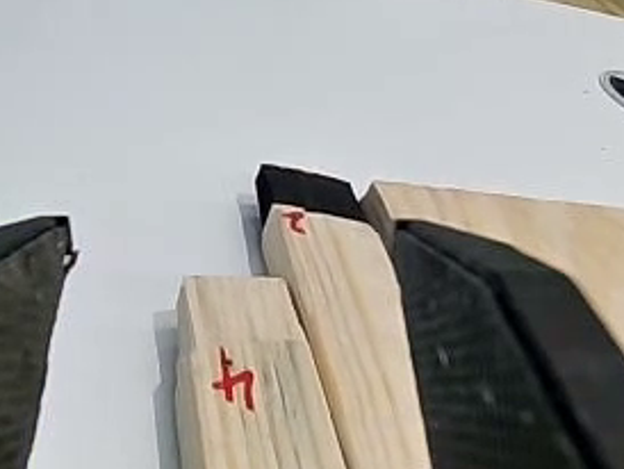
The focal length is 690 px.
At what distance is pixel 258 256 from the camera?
23.1 centimetres

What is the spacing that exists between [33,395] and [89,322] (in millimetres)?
106

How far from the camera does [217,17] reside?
34.5 cm

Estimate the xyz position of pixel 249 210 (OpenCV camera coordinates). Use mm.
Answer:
(-23, -9, 246)

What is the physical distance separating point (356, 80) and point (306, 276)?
175 millimetres

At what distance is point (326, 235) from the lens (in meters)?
0.212

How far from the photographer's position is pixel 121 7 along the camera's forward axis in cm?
31.8

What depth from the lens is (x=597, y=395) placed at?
6.4cm

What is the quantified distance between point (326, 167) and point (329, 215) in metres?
0.062

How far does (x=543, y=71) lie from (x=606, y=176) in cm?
9.9

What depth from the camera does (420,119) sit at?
340mm

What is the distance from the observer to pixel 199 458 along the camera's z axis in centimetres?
15.1

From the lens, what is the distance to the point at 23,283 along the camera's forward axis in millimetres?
82

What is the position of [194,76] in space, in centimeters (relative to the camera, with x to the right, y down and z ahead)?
(-5.2, -7.0, 29.8)

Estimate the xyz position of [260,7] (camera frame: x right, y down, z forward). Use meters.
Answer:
(-0.028, -0.122, 0.368)

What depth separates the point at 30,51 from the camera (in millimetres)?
269

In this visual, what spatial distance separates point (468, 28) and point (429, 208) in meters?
0.245

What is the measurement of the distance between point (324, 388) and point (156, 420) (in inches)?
1.72
